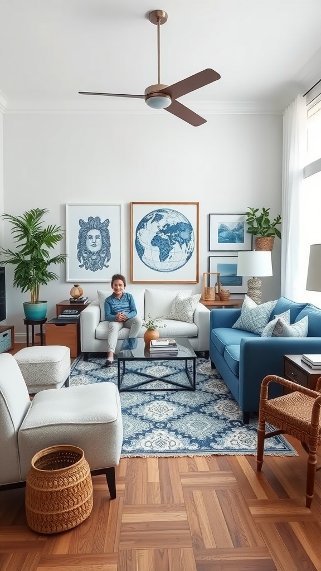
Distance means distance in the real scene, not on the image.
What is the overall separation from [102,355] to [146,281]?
4.17 ft

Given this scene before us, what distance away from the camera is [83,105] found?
5.44 meters

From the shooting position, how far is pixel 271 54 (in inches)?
164

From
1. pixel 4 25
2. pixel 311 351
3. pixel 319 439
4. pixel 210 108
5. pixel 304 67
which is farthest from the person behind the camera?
pixel 210 108

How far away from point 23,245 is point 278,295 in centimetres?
360

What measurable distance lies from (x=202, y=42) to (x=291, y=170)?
77.1 inches

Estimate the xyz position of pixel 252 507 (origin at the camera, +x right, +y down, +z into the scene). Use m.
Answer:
(0.46, 1.11, 2.00)

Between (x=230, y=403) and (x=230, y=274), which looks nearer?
(x=230, y=403)

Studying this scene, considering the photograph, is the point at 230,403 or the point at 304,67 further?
the point at 304,67

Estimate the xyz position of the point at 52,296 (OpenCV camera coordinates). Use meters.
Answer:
(-1.53, 0.15, 5.69)

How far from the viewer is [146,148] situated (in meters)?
5.54

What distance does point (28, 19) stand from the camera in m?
3.54

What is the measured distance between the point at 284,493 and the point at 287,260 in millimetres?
3493

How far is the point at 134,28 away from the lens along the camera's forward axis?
3646 millimetres

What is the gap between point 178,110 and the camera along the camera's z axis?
11.2 ft

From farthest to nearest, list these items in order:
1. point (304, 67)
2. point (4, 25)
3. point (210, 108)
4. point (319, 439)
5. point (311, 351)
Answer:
point (210, 108), point (304, 67), point (4, 25), point (311, 351), point (319, 439)

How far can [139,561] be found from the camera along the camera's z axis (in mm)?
1652

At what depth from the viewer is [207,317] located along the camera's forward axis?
4797 mm

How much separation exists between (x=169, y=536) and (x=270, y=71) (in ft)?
15.2

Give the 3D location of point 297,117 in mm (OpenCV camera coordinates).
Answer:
(1672, -2053, 4895)

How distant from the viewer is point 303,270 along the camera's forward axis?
15.9ft

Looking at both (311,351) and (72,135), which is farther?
(72,135)

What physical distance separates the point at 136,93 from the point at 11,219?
237cm
